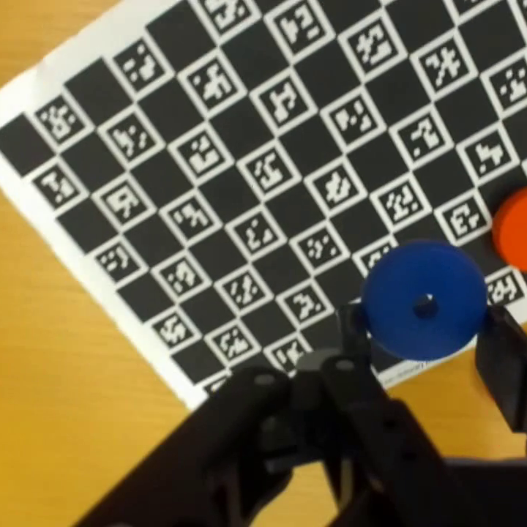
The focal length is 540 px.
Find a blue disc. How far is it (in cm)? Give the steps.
Location: (424, 278)
Edges: (361, 301), (487, 301)
Size in the image = 487 - 361 = 126 px
Real size ≈ 3.8 cm
Depth = focal length × real size / size in the image = 540 × 3.8 / 126 = 16.3 cm
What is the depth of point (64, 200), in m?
0.23
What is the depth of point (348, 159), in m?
0.22
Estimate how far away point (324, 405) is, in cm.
11.8
